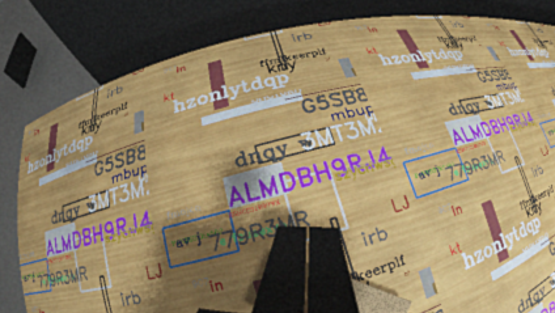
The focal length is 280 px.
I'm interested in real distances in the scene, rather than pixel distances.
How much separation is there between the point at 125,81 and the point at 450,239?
379mm

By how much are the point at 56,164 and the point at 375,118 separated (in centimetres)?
35.3

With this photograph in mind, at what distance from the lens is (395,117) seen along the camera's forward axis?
0.836 ft

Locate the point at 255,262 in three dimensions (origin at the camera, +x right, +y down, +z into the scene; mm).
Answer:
(-19, 84, 215)

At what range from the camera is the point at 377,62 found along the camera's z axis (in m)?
0.280

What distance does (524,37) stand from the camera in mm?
304

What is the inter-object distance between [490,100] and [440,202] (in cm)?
15.4

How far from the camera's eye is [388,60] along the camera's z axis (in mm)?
281

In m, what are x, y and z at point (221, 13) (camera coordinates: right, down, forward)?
(-0.114, -0.277, 0.497)

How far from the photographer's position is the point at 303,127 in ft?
0.837

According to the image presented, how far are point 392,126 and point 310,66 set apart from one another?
103 millimetres

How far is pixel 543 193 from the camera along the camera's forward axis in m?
0.214

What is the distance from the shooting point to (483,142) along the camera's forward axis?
241 millimetres

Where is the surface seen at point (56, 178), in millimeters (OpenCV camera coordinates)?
(-253, 18, 255)

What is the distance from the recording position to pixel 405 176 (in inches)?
9.17

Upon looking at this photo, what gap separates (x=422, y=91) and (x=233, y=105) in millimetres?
194

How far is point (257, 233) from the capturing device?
0.732 ft

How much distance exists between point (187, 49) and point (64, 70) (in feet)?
5.858
